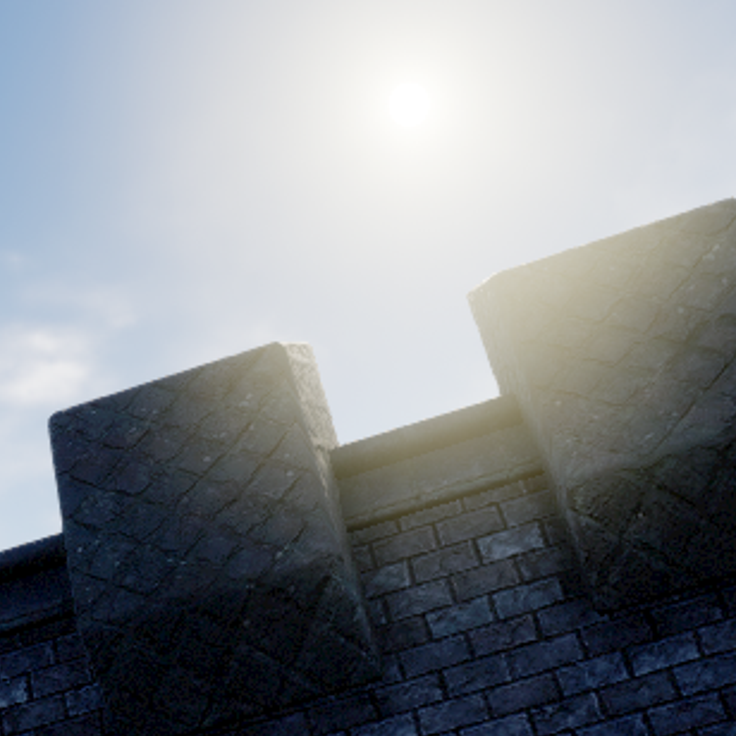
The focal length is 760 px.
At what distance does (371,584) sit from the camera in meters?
4.07

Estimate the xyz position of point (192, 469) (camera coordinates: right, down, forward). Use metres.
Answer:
(-0.90, 0.54, 3.91)

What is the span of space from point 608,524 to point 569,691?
91cm

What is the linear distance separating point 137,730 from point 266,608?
913mm

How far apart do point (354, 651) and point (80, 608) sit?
139cm

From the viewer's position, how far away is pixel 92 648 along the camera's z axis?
12.2ft

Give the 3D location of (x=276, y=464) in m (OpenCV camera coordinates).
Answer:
(-0.46, 0.51, 3.85)

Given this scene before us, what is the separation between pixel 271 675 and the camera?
367 cm

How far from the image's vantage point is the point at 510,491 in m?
4.14

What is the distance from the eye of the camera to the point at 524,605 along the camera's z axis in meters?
3.91

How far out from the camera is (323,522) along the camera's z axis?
371 centimetres

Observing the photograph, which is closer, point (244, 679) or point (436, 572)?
point (244, 679)

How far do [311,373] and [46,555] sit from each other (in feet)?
6.27

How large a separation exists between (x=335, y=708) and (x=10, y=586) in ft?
6.82

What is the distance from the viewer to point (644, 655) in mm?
3742

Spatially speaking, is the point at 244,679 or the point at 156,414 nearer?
the point at 244,679

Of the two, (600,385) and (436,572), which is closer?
(600,385)

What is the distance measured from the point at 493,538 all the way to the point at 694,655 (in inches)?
45.2

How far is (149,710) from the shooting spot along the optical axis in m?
3.69

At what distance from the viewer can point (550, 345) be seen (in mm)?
3875

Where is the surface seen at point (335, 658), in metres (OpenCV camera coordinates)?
(-0.16, 1.44, 3.65)
